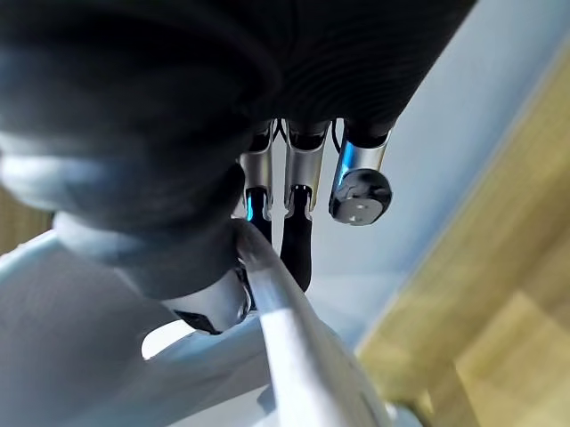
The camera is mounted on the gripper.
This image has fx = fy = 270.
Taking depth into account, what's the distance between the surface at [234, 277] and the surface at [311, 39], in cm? Around 6.5 cm.
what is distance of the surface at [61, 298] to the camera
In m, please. About 0.098 m from the camera.
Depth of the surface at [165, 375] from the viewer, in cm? Approximately 12.1 cm.
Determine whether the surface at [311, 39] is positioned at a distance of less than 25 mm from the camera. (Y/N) N
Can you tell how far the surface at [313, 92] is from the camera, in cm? Approximately 6.1 cm.
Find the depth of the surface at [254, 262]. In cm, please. About 8.1 cm from the camera.
